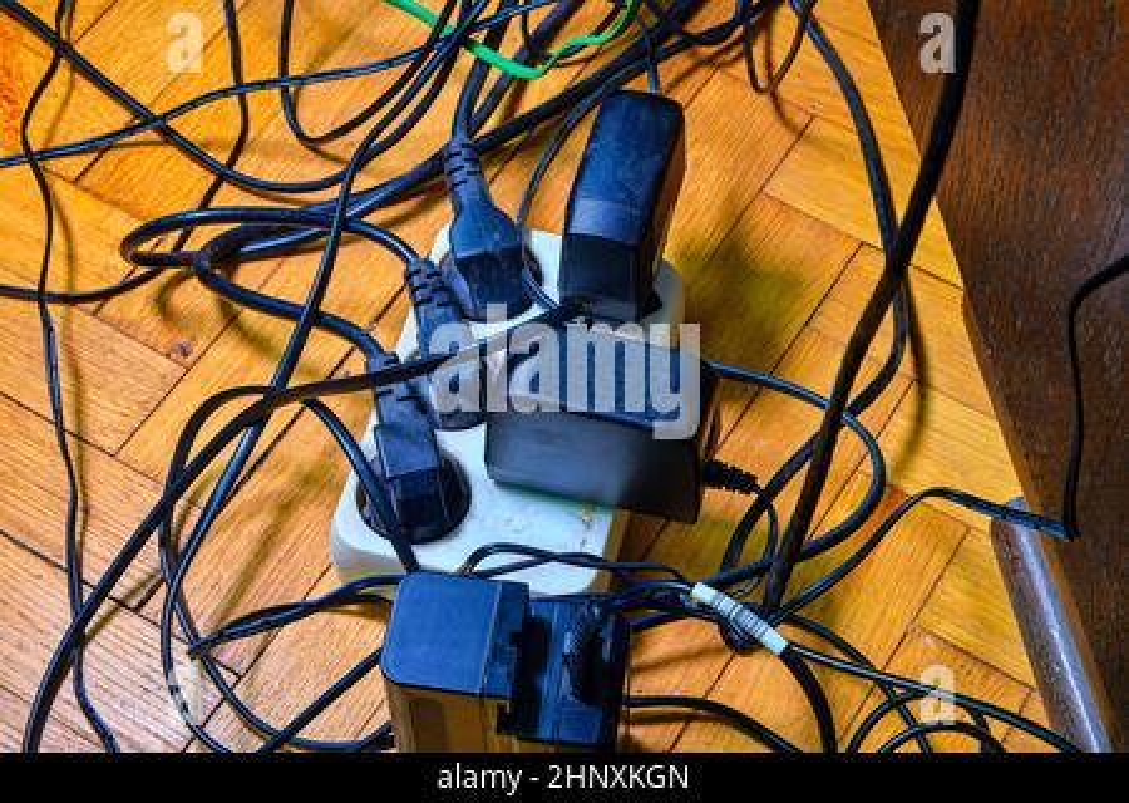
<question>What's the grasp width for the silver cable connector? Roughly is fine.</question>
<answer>1 centimeter</answer>
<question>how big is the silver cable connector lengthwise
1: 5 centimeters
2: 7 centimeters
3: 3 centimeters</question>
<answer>1</answer>
